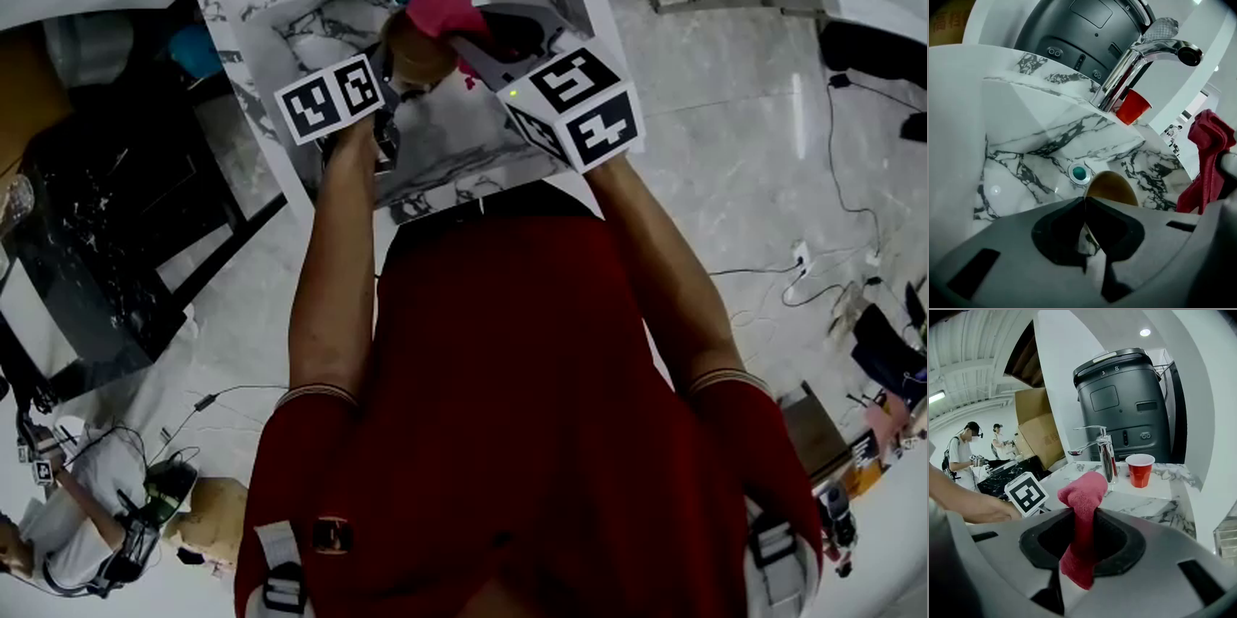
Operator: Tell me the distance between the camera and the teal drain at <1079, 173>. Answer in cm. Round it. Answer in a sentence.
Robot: The camera is 22 centimeters from the teal drain at <1079, 173>.
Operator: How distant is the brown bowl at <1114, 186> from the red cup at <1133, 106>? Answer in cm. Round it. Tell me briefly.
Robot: Just about 18 centimeters.
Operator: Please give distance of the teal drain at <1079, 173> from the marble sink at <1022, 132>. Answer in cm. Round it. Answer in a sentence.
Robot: The distance is about 15 centimeters.
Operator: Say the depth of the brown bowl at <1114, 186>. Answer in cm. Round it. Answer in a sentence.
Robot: It's roughly 16 centimeters from the lens.
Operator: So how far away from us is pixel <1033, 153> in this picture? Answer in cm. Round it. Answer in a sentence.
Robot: It's about 18 centimeters away.
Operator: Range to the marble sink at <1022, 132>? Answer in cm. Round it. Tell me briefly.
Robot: Around 13 centimeters.
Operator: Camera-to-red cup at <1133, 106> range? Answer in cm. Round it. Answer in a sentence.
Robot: It's about 19 centimeters away.
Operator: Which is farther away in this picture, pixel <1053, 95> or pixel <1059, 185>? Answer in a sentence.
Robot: My answer is pixel <1059, 185>.
